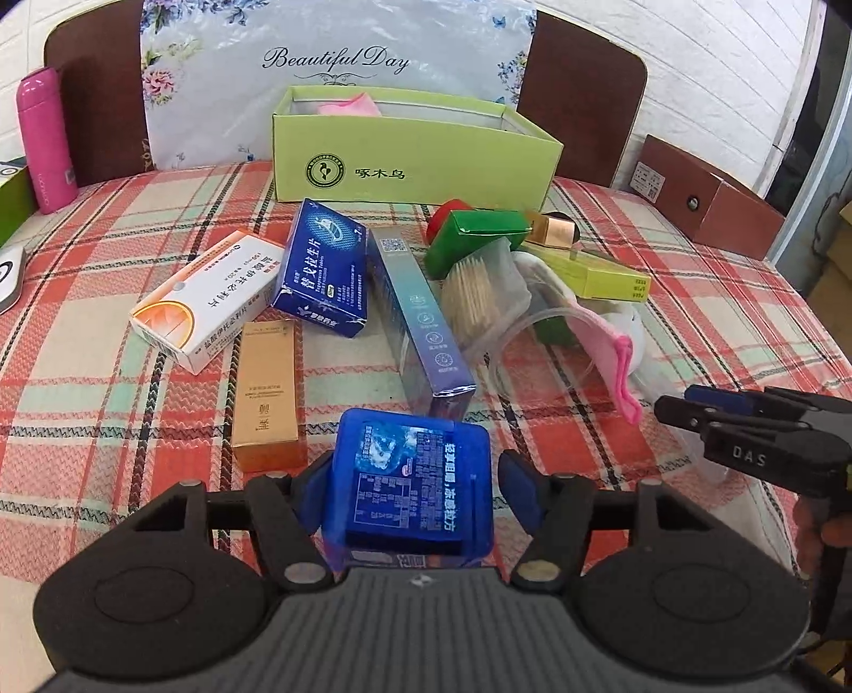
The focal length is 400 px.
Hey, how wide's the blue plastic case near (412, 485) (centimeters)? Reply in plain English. It measures about 5.3 centimeters.
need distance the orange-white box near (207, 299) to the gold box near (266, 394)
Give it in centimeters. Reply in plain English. Estimated: 9.0 centimeters.
